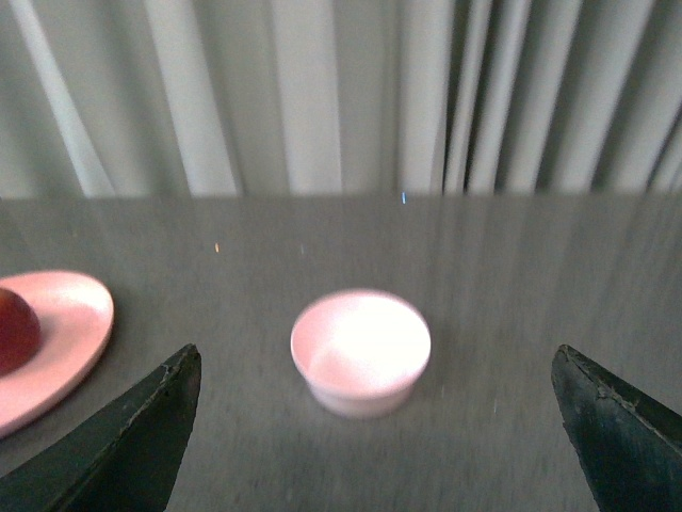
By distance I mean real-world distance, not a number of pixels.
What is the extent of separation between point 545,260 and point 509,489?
32.6 cm

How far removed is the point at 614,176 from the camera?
0.692 metres

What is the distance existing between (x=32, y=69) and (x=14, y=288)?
0.350 metres

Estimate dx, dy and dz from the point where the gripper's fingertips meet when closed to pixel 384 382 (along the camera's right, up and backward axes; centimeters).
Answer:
(3.1, -8.8, -28.5)

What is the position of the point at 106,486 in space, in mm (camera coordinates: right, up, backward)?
(-37, -36, -66)

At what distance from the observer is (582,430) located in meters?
0.089

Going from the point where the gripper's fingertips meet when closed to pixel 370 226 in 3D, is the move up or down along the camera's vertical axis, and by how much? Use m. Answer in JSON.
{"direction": "up", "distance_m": 0.074}

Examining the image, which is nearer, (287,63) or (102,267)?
(102,267)

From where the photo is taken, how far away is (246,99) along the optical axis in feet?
2.138

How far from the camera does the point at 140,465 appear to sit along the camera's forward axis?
2.95 inches

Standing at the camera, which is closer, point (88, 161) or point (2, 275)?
point (2, 275)

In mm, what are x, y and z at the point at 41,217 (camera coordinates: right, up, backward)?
(-470, 69, -658)

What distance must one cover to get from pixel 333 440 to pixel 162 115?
57.0 centimetres

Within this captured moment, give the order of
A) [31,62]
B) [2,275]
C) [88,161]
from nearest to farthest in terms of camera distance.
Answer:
[2,275] → [31,62] → [88,161]

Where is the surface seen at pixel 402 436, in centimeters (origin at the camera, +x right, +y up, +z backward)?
(4.9, -14.1, -34.1)

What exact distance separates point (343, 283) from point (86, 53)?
0.484 metres

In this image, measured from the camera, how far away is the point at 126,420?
2.86 inches

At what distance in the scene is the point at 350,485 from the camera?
0.308m

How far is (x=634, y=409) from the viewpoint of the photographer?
0.249ft

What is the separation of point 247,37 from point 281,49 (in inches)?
2.24

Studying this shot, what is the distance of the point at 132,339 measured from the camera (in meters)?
0.430

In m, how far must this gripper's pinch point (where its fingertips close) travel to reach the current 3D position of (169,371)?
0.045

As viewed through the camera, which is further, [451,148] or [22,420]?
[451,148]

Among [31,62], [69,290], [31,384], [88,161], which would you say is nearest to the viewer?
[31,384]

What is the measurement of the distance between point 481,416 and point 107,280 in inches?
17.72

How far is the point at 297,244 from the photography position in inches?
23.06

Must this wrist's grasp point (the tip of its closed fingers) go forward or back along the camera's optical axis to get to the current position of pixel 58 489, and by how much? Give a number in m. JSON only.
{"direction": "back", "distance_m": 0.041}
